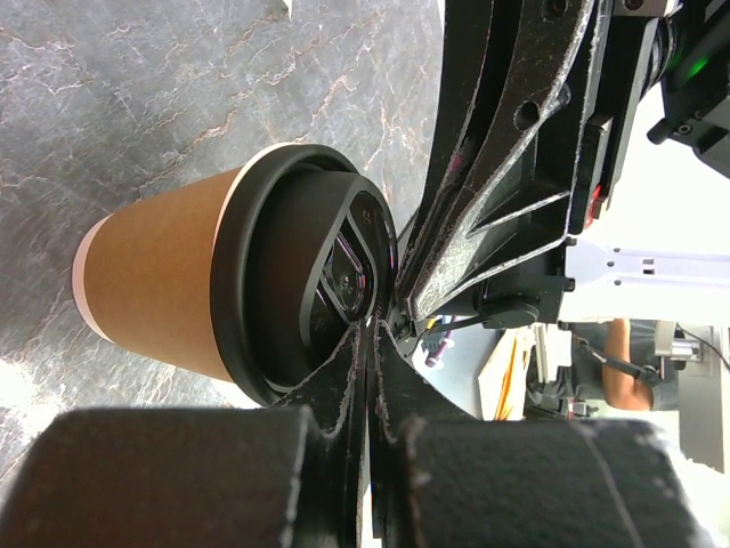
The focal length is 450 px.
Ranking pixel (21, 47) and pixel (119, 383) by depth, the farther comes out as pixel (119, 383).
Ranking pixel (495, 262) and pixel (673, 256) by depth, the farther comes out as pixel (673, 256).
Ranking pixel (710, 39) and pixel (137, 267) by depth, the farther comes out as pixel (710, 39).
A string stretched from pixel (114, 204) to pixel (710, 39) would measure 275 mm.
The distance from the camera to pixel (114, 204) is 186 mm.
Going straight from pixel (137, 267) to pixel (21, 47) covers 93 mm.
